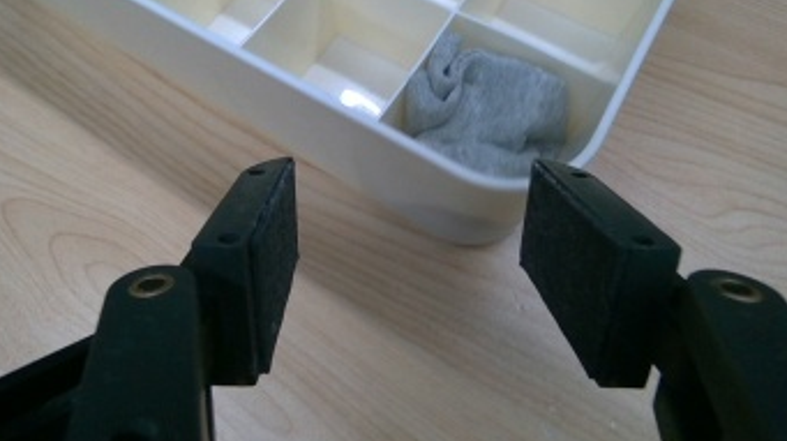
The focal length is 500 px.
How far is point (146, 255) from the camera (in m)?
0.199
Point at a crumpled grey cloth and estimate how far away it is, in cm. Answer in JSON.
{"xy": [488, 111], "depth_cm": 17.8}
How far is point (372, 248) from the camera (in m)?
0.196
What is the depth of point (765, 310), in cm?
6.2
